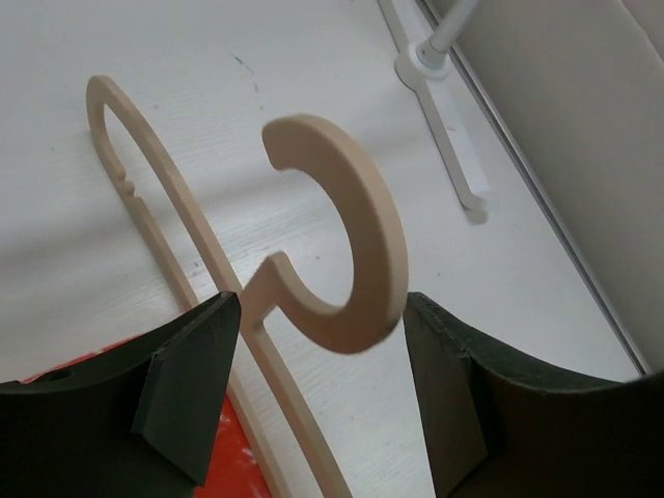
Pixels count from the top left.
(1) How far does the camera sit from the spot at pixel (264, 481) (centimeters)?
Solution: 26.2 centimeters
(2) Between the spot at pixel (448, 359) and the spot at pixel (279, 264), how far is it (centimeters)?
Solution: 8.6 centimeters
(3) in the picture how much farther away the spot at pixel (396, 439) is than the spot at pixel (515, 450)
(Unit: centimeters)
Solution: 27.2 centimeters
(4) Report the depth value at the spot at pixel (508, 351). (Unit: centimeters)
Solution: 8.9 centimeters
(5) Answer this for the image: the spot at pixel (448, 359) closer to the camera than the spot at pixel (489, 261)?
Solution: yes
(6) Distance of the spot at pixel (279, 264) from the lens (centimeters)?
Solution: 16.2 centimeters
